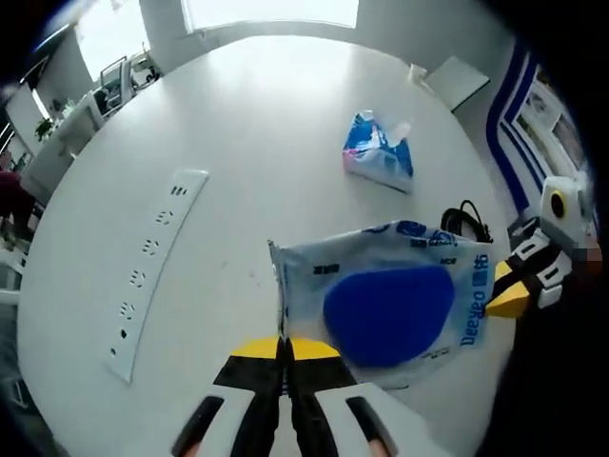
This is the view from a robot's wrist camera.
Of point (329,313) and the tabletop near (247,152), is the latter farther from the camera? Yep.
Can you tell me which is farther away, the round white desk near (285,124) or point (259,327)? The round white desk near (285,124).
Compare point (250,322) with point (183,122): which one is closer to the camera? Point (250,322).
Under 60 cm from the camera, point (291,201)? Yep.
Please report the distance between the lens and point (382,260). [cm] About 13.2 cm.
